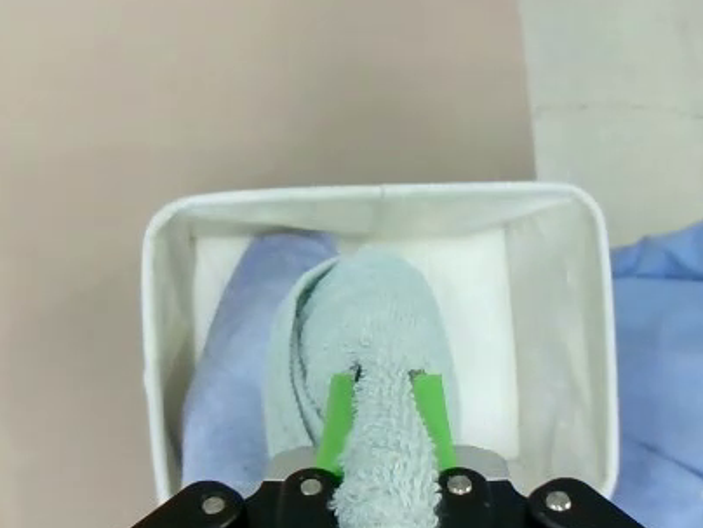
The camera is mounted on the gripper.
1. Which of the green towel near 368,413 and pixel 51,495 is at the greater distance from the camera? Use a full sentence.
Measured from the camera, the farther of the green towel near 368,413 and pixel 51,495 is pixel 51,495.
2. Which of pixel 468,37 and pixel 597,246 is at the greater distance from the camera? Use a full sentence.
Measured from the camera, the farther of pixel 468,37 and pixel 597,246 is pixel 468,37.
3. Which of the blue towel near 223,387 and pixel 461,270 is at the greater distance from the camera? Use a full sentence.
Measured from the camera, the farther of the blue towel near 223,387 and pixel 461,270 is pixel 461,270.
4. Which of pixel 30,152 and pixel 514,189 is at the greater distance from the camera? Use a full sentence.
Measured from the camera, the farther of pixel 30,152 and pixel 514,189 is pixel 30,152.
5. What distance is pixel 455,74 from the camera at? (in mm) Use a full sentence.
Seen from the camera, pixel 455,74 lies at a depth of 514 millimeters.
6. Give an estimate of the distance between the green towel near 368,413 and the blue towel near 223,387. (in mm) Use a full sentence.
The segment joining the green towel near 368,413 and the blue towel near 223,387 has a length of 241 millimeters.
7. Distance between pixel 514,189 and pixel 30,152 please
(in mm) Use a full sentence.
The segment joining pixel 514,189 and pixel 30,152 has a length of 373 millimeters.
